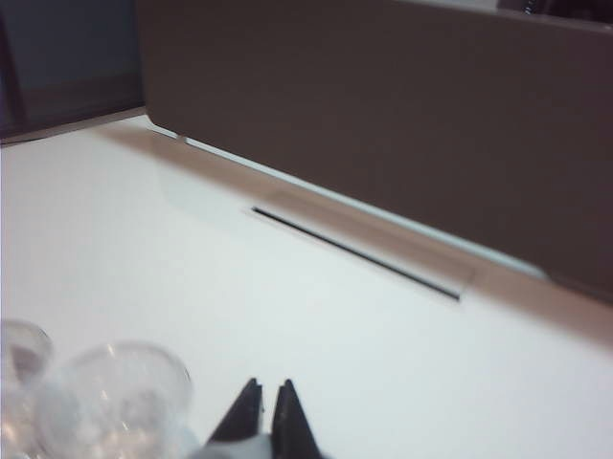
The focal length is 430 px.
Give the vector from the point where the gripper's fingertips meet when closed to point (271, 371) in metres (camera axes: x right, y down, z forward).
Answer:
(-0.034, 0.117, 0.372)

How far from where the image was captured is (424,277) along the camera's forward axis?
639mm

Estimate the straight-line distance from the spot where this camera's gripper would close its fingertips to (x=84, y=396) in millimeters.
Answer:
244

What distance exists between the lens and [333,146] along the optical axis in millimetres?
769

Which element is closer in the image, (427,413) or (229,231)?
(427,413)

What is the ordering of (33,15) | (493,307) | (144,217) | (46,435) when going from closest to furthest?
(46,435), (493,307), (144,217), (33,15)

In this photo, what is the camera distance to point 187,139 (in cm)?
101.9

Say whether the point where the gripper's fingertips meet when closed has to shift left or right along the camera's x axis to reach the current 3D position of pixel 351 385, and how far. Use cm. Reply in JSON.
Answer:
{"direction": "right", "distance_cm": 5.1}

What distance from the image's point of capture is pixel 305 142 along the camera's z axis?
79.9 cm

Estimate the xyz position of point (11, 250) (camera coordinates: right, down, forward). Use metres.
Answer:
(-0.416, 0.030, 0.604)

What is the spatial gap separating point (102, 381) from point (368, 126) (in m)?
0.55

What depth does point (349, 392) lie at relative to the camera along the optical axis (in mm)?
454

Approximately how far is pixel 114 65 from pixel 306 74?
9.841 feet

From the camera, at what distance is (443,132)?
651 mm

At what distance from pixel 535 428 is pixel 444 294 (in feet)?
0.68

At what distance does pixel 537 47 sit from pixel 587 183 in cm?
18.8

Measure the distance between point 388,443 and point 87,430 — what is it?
26.6 cm

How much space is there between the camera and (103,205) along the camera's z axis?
0.73 meters

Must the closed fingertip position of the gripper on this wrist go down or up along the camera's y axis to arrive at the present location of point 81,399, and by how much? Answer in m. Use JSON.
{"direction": "down", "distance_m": 0.073}

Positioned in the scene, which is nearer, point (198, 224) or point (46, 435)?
point (46, 435)

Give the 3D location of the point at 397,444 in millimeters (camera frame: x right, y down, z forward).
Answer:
(80, 203, 411)

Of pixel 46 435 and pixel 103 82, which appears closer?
pixel 46 435

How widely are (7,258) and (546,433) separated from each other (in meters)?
0.68

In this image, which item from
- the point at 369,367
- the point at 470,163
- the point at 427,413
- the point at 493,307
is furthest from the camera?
the point at 470,163

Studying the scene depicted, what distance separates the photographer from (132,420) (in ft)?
0.89

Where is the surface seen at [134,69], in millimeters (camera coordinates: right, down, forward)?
(-1354, -1215, 3342)

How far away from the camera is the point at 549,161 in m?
0.59
